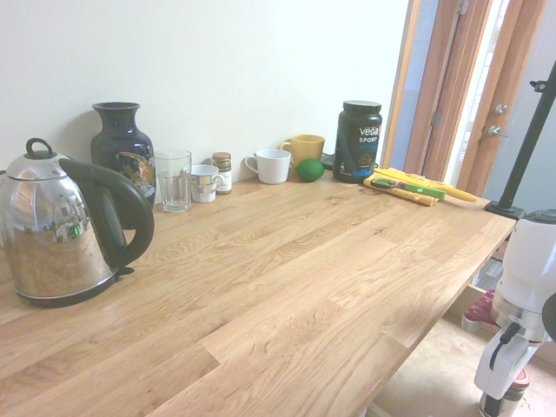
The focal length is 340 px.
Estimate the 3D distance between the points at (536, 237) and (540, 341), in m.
0.152
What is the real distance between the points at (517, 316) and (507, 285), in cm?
4.3
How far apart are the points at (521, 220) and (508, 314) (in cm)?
13.4
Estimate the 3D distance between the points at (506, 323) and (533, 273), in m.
0.092
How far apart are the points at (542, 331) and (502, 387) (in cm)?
9.3
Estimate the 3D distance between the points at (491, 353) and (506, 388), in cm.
6.1
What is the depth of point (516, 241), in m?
0.461
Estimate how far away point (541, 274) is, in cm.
43.8
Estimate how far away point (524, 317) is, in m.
0.465
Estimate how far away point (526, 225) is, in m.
0.451
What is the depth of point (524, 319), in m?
0.466
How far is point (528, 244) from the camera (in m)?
0.444
